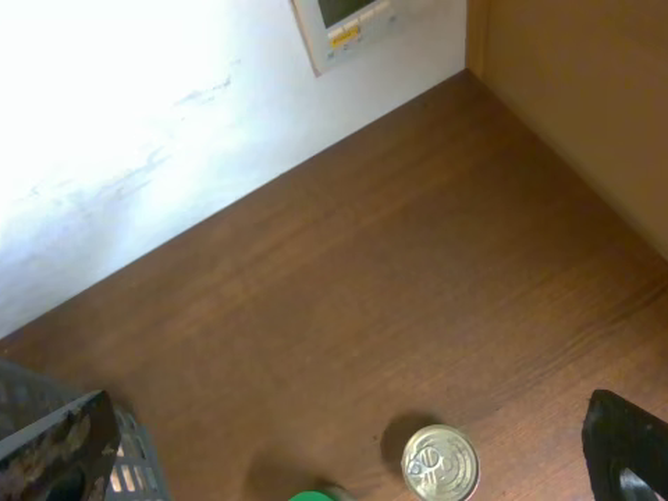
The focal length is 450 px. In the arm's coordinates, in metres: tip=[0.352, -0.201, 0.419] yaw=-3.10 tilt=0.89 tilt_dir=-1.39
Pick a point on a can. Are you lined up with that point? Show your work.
Can: pixel (439, 461)
Where the gripper would land if it went straight down: (418, 456)
Offset right in the image ≈ 0.019 m
Offset up in the image ≈ -0.005 m
Image right, in the arm's axes = (cos(yaw), sin(yaw)) = (cos(-3.10), sin(-3.10)) = (-0.999, -0.042)
Image up, in the arm's axes = (-sin(yaw), cos(yaw)) = (0.042, -0.999)
Move = offset right × image right + offset up × image up = 0.019 × (-0.999, -0.042) + (-0.005) × (0.042, -0.999) = (-0.019, 0.004) m
Target = tip + move = (0.352, -0.201) + (-0.019, 0.004) = (0.333, -0.197) m
Distance to move = √((-0.019)² + 0.004²) = 0.019 m
Lined up (within 0.02 m)? 0.019 < 0.02, so yes
